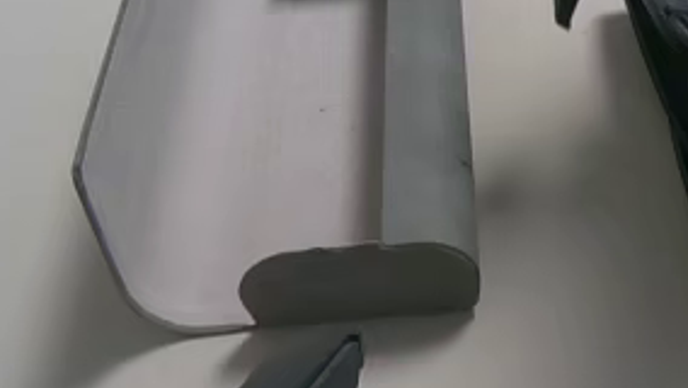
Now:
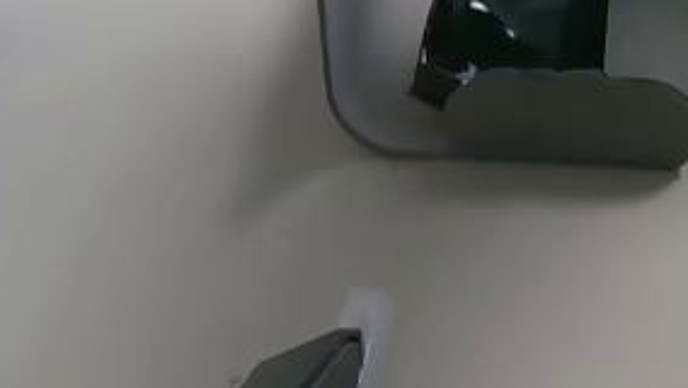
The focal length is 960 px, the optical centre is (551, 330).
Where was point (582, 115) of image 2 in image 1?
[370, 279]
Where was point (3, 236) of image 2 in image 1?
out of view
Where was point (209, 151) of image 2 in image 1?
[17, 349]
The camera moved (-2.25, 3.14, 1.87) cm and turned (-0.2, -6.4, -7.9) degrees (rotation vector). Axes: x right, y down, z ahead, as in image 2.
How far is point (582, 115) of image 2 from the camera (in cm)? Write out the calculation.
In image 1: (370, 279)
Lens distortion: small
Without the rotation = (370, 279) rotated by (0.2, 6.4, 7.9) degrees = (488, 260)
Disparity in y = 260 - 115 = 145 px
Pixels from centre = 260 - 330 = -70 px
Depth = (focal length * move down - pixels from centre * move ahead) / disparity = (960 * 3.14 - (-70) * 1.87) / 145 = (3014.4 - (-130.9)) / 145 = 3145.3 / 145 = 21.7 cm
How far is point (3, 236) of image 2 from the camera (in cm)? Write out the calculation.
In image 1: out of view, so can't triangulate
Estimated depth ~ 21.9 cm
